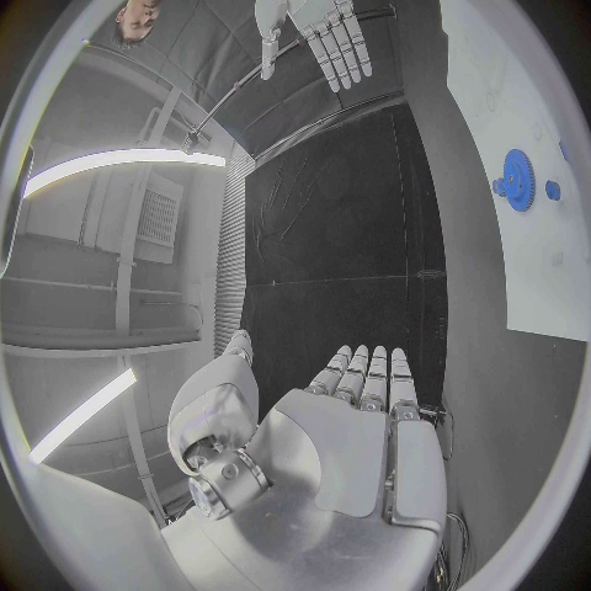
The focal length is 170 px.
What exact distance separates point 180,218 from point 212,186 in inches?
19.31

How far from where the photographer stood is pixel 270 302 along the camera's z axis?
104.7 cm

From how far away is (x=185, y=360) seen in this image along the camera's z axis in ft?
5.306

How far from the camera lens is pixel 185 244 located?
5.564 feet

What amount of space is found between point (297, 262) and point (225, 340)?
848 mm

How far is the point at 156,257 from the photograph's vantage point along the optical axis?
141.5 centimetres

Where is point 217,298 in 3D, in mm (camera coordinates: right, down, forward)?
(-731, 19, 1418)

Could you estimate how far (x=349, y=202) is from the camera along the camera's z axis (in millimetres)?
786

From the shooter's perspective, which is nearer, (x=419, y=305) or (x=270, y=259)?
(x=419, y=305)

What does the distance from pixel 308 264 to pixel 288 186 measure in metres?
0.444

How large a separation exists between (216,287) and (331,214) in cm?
120.4

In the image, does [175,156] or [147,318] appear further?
[147,318]

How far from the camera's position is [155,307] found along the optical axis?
141.4cm

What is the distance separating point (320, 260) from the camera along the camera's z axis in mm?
868

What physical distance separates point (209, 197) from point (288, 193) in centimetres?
127.6

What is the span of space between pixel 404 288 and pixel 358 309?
226 millimetres

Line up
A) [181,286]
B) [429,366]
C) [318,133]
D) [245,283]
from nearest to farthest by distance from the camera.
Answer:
[429,366]
[318,133]
[245,283]
[181,286]

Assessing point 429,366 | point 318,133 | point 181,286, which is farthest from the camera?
point 181,286

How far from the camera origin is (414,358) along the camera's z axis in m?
0.631

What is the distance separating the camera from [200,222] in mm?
1723

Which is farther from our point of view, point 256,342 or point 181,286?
point 181,286

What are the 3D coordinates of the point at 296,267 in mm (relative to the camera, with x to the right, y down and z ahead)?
(-11, -128, 947)

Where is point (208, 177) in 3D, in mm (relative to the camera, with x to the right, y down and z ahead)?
(-1080, -1144, 1674)
